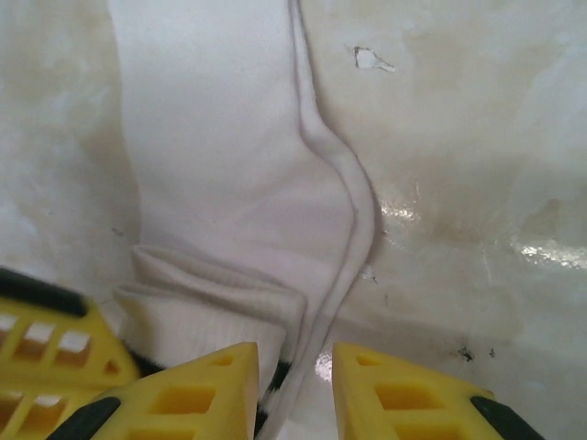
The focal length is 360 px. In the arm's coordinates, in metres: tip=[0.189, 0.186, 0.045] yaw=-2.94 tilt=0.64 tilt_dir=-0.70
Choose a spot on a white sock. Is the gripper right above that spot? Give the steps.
White sock: pixel (253, 192)
Spot straight below the gripper: (338, 327)
Gap right in the image ≈ -0.033 m
Gap up in the image ≈ 0.050 m
Image right, in the arm's axes = (cos(yaw), sin(yaw)) = (cos(-2.94), sin(-2.94)) = (-0.980, -0.200)
Image up, in the arm's axes = (-sin(yaw), cos(yaw)) = (0.200, -0.980)
Move = gap right * image right + gap up * image up = -0.033 * (-0.980, -0.200) + 0.050 * (0.200, -0.980) = (0.042, -0.042) m
Target = tip + move = (0.189, 0.186) + (0.042, -0.042) = (0.231, 0.144) m
Distance to move = sqrt(0.042^2 + (-0.042)^2) = 0.059 m
Lined up (within 0.02 m)? 0.059 >= 0.02, so no
